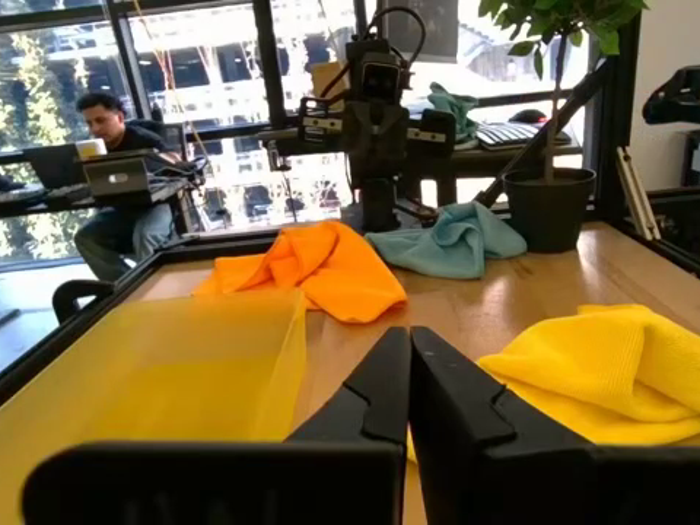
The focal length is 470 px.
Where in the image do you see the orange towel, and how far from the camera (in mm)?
[312,270], 636 mm

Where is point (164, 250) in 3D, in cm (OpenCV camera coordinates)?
(-31.6, -2.1, 81.5)

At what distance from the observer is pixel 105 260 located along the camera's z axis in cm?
271.3

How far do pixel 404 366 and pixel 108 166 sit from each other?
2184 millimetres

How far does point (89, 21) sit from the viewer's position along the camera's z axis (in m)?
3.289

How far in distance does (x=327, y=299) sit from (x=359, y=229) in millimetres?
224

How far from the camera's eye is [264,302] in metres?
0.454

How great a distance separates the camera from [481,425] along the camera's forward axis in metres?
0.061

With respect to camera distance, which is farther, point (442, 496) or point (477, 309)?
point (477, 309)

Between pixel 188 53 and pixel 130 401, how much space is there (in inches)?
134.39

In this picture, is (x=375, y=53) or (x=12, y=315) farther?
(x=12, y=315)

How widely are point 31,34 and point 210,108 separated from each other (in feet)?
4.278

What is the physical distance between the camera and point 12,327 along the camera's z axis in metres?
2.841

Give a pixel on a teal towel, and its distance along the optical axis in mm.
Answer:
(458, 239), 635 mm

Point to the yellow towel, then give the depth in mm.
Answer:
[642,371], 330 mm

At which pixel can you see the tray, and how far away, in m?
(145, 387), 0.454 m

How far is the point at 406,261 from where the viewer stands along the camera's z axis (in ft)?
2.089

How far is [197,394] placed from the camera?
1.414 ft

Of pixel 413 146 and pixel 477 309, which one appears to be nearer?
pixel 477 309

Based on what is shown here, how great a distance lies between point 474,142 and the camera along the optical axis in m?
1.120

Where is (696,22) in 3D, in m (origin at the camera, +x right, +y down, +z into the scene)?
(2.086, -1.445, 2.749)
